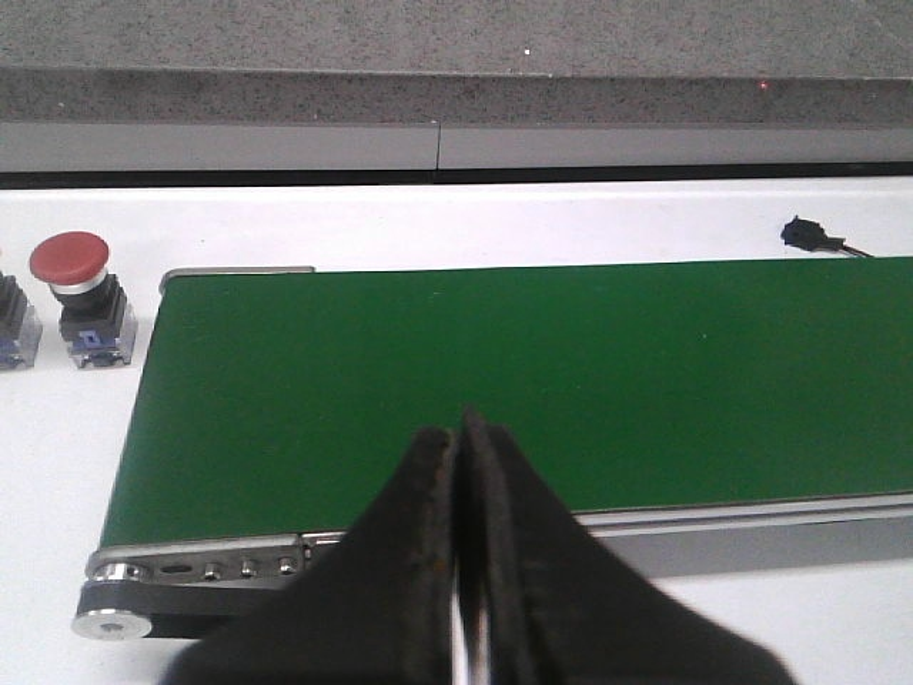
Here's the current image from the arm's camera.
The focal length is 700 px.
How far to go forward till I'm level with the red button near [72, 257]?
259 mm ahead.
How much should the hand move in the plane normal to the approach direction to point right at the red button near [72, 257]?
Move the gripper 195 mm left and 30 mm down.
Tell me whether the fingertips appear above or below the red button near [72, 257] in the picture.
The fingertips appear below the red button near [72, 257] in the picture.
